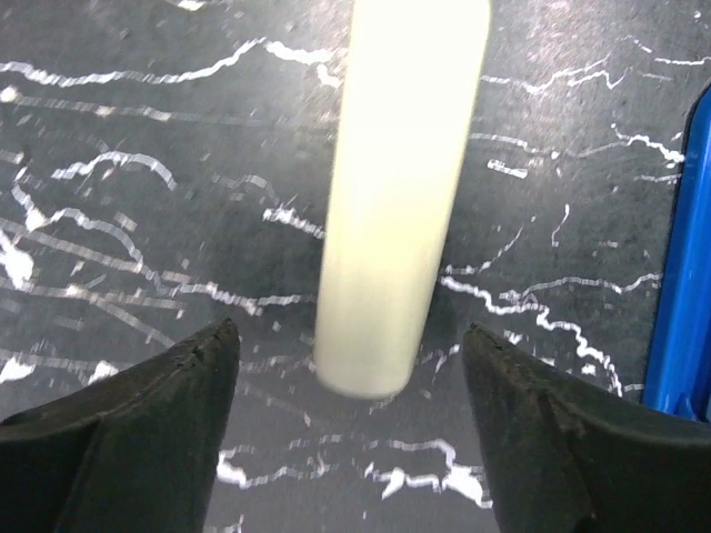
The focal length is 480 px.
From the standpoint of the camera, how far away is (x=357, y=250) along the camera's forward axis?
111 millimetres

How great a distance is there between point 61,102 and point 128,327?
0.250 feet

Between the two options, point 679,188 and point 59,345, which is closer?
point 679,188

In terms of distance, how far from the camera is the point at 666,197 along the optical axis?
148 mm

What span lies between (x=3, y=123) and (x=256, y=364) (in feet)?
0.370

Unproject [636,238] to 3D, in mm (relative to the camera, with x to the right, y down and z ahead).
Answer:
(90, -9, 152)

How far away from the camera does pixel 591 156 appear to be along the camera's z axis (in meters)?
0.146

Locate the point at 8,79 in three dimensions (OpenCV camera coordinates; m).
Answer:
(-0.108, -0.058, 0.149)

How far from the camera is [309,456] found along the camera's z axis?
179 mm

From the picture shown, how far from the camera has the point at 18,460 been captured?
0.173ft

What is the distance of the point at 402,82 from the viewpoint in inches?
3.75

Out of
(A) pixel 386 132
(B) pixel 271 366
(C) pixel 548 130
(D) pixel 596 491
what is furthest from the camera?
(B) pixel 271 366

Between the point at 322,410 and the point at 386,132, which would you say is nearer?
the point at 386,132

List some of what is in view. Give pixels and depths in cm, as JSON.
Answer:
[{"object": "cream bar", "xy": [401, 200], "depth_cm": 10.5}]

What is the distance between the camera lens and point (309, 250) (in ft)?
0.520

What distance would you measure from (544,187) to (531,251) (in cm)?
2.1

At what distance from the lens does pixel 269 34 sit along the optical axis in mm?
142

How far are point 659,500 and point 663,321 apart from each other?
0.120m
